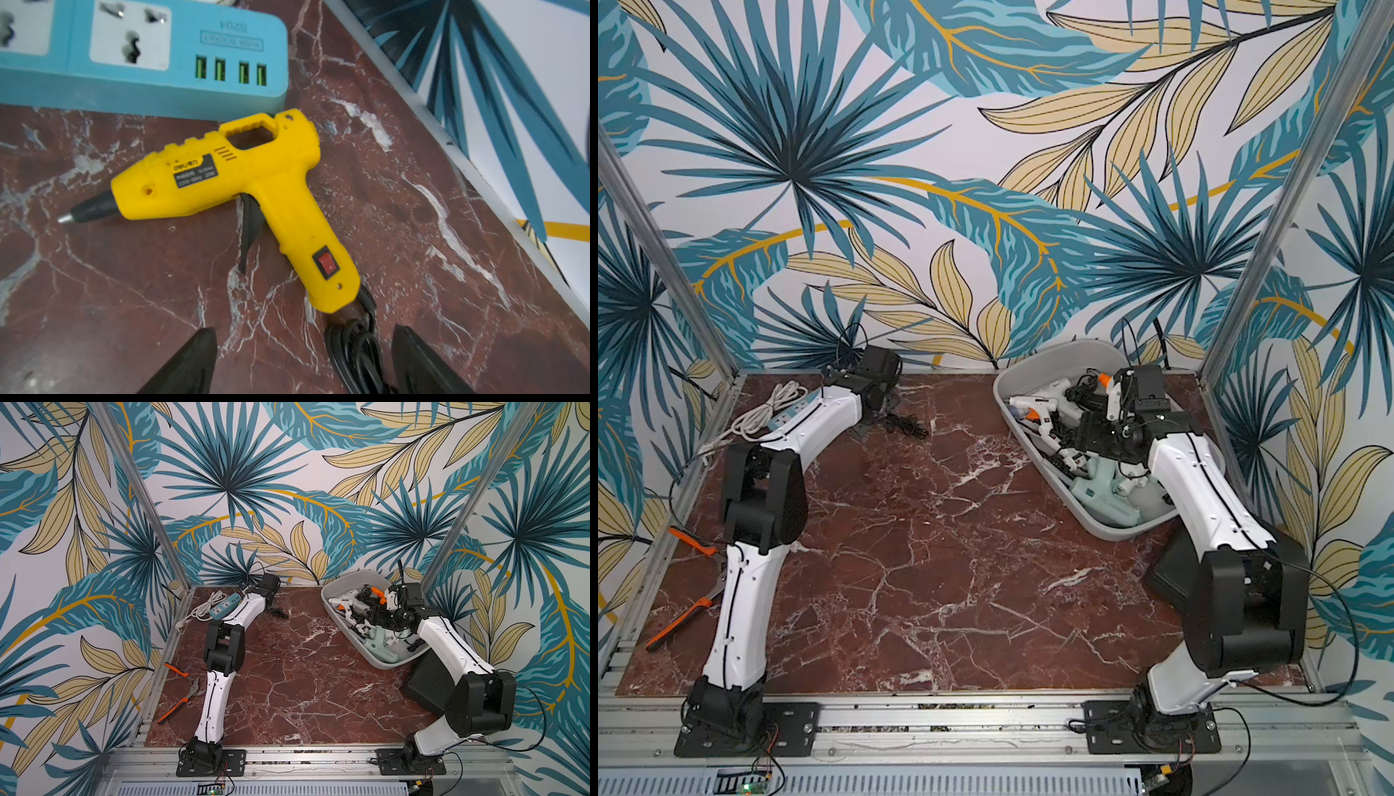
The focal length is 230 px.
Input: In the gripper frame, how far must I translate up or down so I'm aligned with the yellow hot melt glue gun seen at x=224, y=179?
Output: up by 45 millimetres
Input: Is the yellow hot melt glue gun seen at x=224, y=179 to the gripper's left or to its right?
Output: left
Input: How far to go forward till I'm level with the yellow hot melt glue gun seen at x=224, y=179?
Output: 49 millimetres
